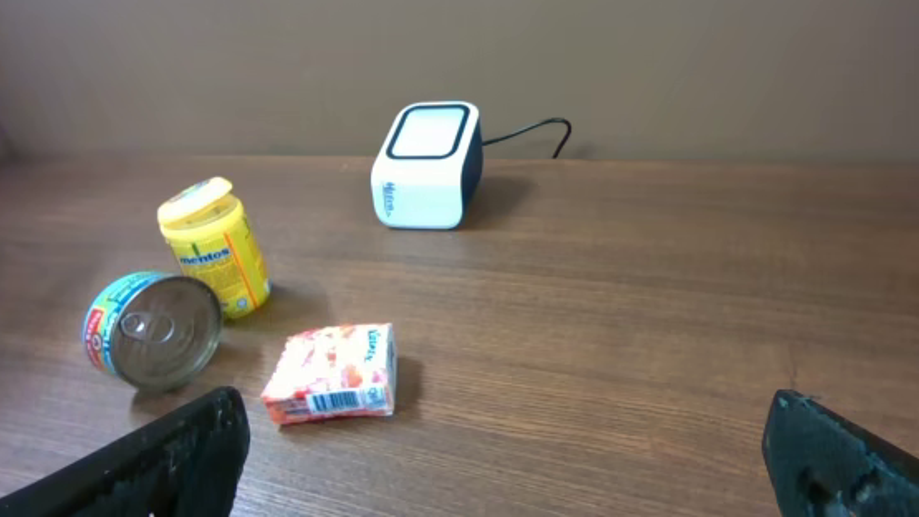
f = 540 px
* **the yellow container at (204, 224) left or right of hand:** left
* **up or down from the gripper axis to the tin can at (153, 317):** down
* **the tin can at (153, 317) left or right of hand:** left
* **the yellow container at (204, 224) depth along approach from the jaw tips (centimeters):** 27
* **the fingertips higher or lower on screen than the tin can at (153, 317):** lower
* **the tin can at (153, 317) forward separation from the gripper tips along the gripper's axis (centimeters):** 21
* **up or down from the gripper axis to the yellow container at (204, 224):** down
